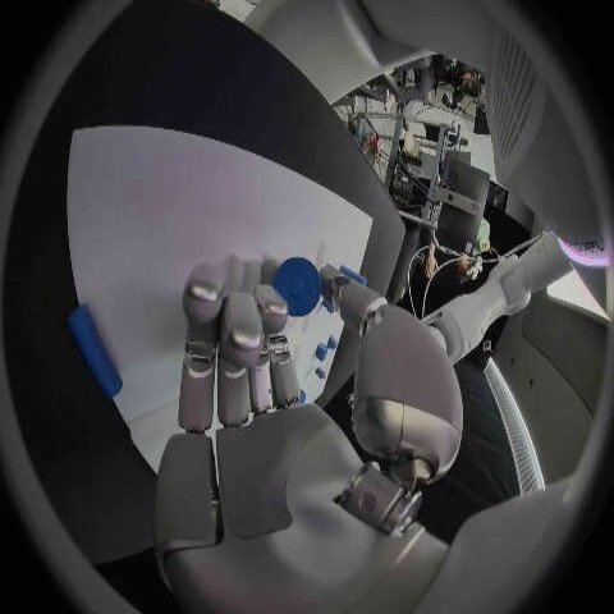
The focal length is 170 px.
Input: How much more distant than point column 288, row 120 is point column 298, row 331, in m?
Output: 0.125 metres
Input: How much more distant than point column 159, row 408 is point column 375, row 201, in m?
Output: 0.179 metres
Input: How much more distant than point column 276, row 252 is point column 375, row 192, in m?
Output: 0.120 metres
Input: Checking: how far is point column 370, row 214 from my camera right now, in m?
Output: 0.291 metres
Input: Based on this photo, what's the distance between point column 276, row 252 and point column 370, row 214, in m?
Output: 0.223 metres
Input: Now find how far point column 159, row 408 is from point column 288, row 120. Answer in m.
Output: 0.234 metres
